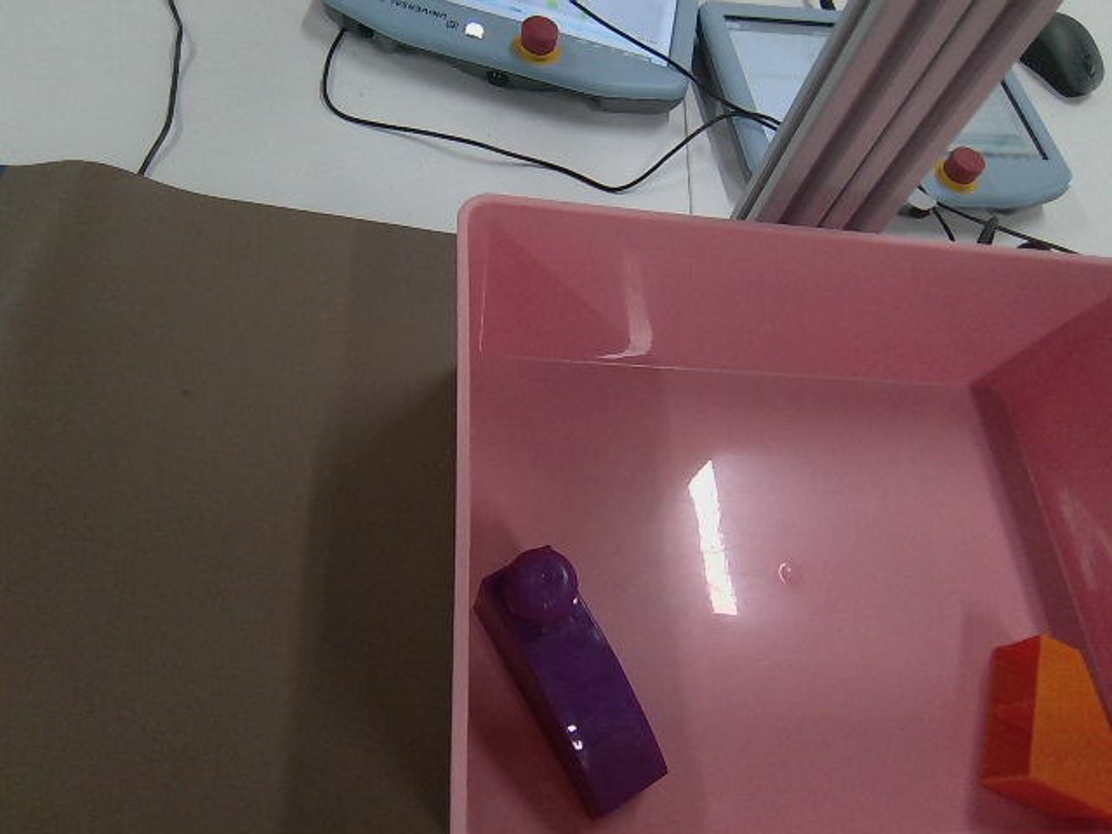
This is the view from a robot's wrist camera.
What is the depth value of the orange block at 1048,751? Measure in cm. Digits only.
32.4

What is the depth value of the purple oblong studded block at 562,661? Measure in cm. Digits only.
29.4

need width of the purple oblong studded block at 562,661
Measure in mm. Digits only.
36

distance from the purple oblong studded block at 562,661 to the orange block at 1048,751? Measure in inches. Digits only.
8.0

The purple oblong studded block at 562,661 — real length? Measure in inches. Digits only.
3.7

